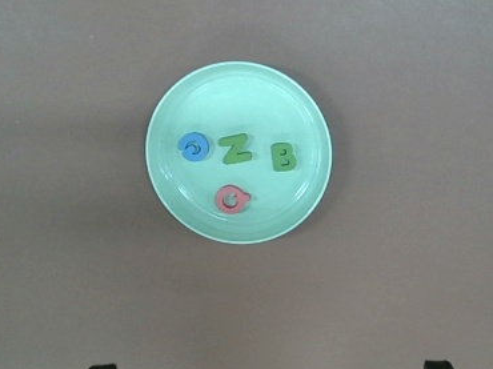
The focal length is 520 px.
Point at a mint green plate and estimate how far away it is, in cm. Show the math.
Pixel: (277, 167)
Edges: (147, 152), (331, 152)
Apparent span = 331 - 147 = 184 px
Real span ~ 19.6 cm
Depth = focal length * real span / apparent span = 520 * 19.6 / 184 = 55.4 cm
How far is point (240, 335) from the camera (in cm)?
63.1
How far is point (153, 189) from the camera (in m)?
0.586
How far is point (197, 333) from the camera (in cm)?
63.2
